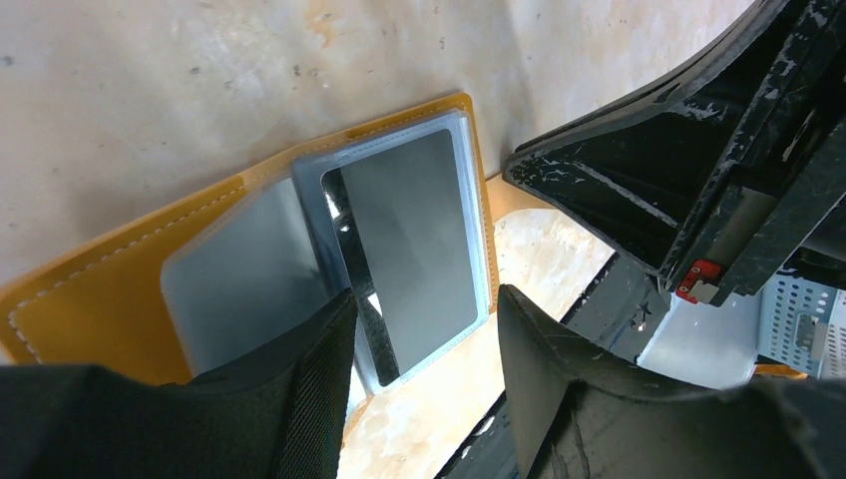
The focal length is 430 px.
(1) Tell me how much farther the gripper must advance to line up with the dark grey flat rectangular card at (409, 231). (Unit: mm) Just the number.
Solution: 22
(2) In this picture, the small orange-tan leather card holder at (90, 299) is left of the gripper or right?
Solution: left
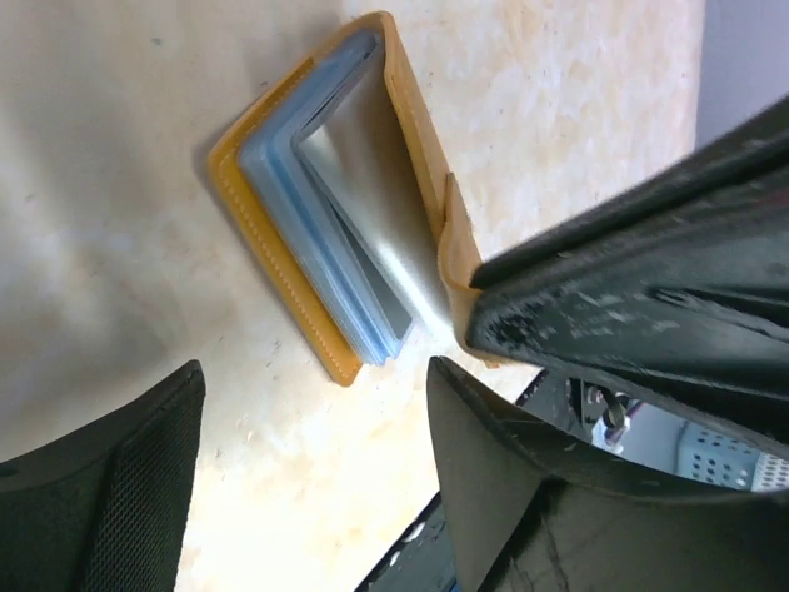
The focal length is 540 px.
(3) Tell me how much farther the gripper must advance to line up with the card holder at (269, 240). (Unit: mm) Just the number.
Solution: 39
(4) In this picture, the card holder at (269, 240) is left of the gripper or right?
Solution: left
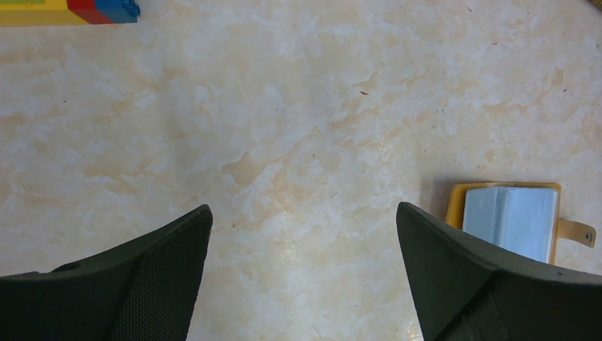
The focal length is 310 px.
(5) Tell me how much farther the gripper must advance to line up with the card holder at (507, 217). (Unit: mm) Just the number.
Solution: 92
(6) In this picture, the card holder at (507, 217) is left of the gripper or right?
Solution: right
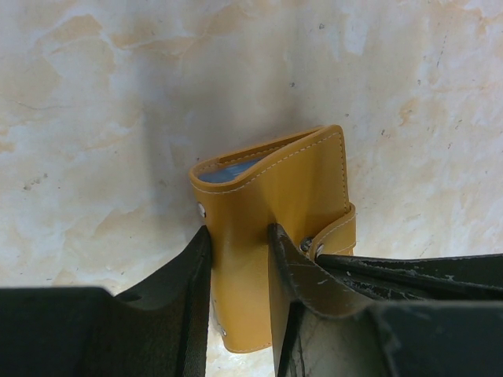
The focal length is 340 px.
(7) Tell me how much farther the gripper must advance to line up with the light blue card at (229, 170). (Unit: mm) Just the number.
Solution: 11
